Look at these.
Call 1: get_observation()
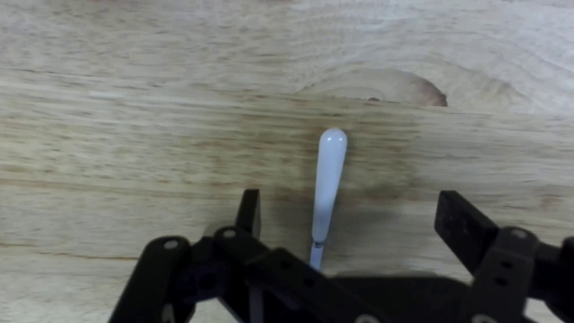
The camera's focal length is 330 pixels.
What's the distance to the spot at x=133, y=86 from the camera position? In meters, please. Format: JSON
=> {"answer_m": 0.159}
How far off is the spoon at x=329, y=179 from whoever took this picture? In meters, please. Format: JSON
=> {"answer_m": 0.167}
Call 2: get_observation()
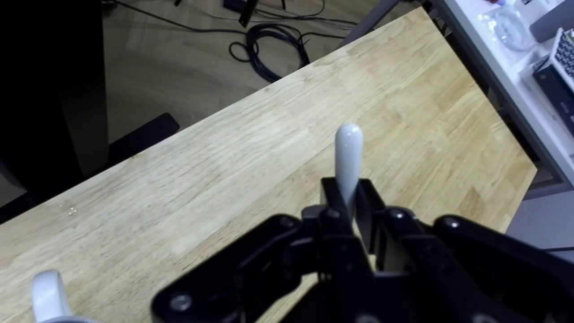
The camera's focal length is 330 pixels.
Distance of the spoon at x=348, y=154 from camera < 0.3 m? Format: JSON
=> {"answer": true}
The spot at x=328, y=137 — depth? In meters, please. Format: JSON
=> {"answer_m": 0.564}
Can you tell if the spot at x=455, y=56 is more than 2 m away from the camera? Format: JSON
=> {"answer": false}
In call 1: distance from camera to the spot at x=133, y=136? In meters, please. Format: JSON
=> {"answer_m": 0.166}
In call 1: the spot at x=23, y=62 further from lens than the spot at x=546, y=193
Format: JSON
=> {"answer": false}
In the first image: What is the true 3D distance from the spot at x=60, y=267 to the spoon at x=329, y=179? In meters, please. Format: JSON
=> {"answer_m": 0.157}
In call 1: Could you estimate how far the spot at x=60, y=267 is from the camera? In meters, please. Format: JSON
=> {"answer_m": 0.184}
